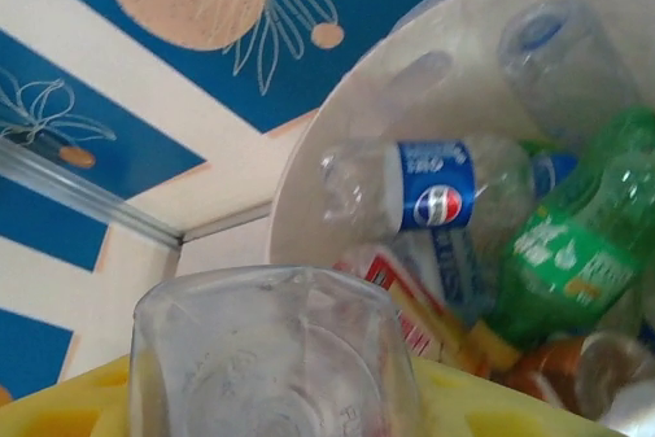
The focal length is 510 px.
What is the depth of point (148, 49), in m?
0.61
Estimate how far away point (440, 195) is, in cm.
29.2
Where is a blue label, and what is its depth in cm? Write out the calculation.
Pixel: (437, 169)
Edges: (436, 141), (438, 226)
Apparent size = √((438 − 436)² + (226 − 141)²) = 85 px
True size ≈ 5.0 cm
Distance from the camera = focal length × true size ÷ apparent size = 510 × 5.0 ÷ 85 = 30.0 cm
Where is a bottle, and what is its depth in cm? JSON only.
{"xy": [560, 64], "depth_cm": 27.6}
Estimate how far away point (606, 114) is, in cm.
29.2
